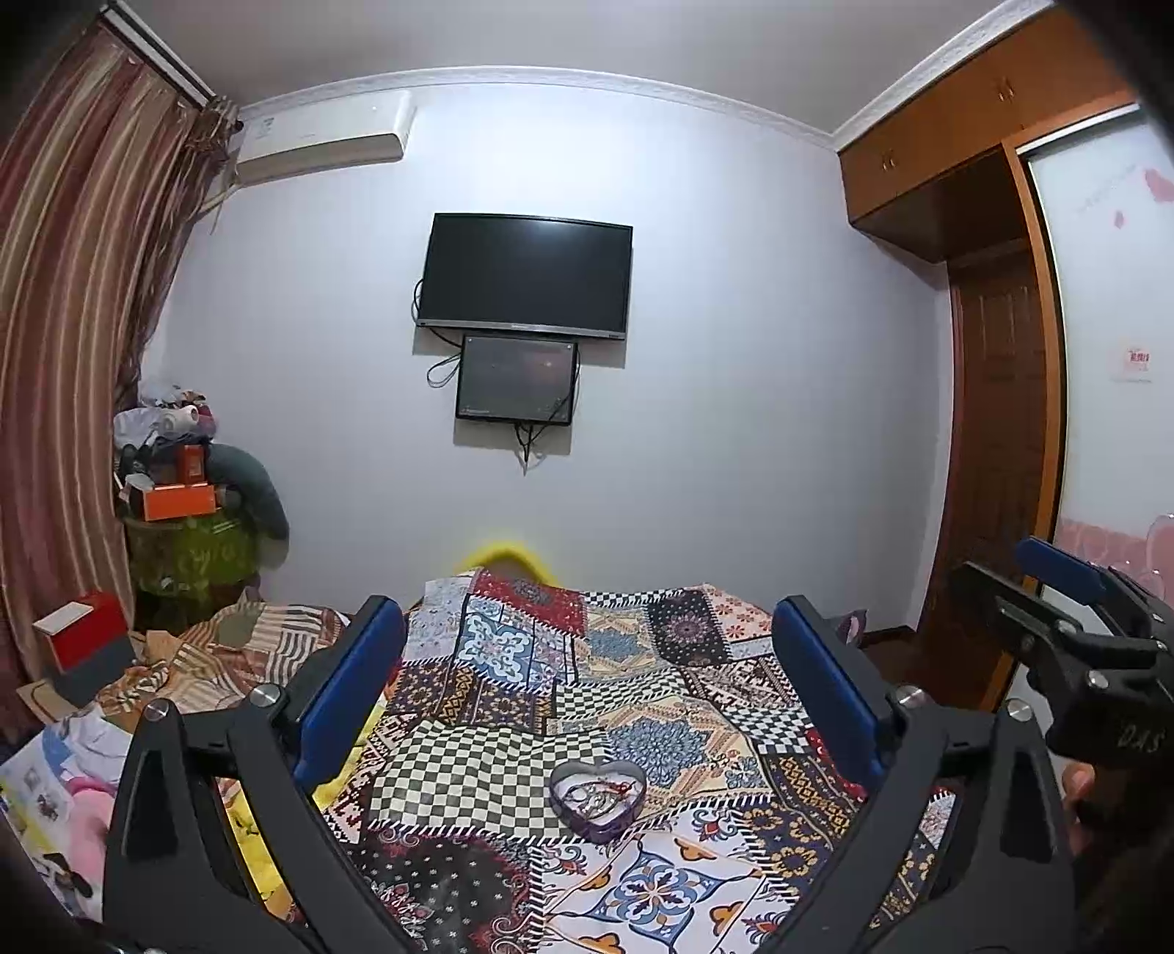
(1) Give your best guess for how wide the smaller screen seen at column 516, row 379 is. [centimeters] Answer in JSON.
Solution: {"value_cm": 39.3}
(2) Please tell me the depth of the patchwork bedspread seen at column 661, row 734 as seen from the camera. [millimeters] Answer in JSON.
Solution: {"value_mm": 499}
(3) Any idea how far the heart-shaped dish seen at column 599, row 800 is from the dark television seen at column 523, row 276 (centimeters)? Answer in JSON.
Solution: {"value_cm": 149.8}
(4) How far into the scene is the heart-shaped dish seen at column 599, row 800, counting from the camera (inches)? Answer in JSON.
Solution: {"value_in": 14.6}
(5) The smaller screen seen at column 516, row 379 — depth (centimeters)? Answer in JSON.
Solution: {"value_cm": 148.5}
